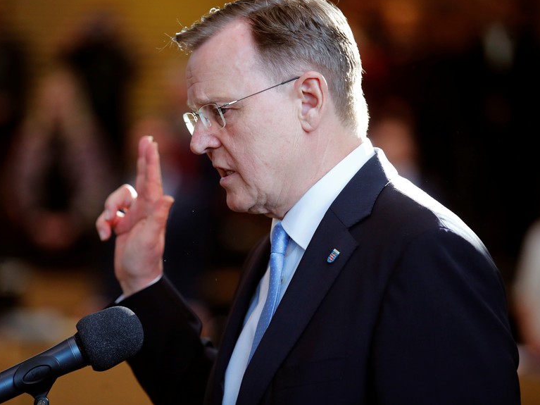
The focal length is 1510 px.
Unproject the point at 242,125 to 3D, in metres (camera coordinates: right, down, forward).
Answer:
(-0.06, -0.17, 3.35)

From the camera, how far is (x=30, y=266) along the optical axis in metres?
10.2

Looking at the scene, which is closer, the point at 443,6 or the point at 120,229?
the point at 120,229

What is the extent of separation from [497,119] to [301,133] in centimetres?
289

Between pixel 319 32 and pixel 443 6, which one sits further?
pixel 443 6

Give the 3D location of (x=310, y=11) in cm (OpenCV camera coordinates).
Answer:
(9, -43, 339)

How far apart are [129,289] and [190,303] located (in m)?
3.14

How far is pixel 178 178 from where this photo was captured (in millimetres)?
7364

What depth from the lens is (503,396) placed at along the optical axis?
8.86 ft

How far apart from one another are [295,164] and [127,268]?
0.85 metres

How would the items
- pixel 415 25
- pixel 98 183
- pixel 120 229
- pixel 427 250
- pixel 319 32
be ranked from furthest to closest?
pixel 98 183 → pixel 415 25 → pixel 120 229 → pixel 319 32 → pixel 427 250

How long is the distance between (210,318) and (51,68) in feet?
12.6

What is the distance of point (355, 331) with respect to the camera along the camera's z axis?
2867 mm

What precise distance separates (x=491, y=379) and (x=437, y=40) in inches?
159

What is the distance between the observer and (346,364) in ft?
9.32

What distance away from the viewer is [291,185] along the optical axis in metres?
3.39

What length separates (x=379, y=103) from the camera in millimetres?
5468

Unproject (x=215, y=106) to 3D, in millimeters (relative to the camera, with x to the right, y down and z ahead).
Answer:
(-124, -216, 3394)

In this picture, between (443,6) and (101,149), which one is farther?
(101,149)

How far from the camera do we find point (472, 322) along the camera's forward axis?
107 inches

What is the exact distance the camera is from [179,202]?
6790 mm

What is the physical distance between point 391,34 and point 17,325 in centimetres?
239

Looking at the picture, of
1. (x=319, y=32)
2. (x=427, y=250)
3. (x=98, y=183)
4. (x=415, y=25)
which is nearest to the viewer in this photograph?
(x=427, y=250)
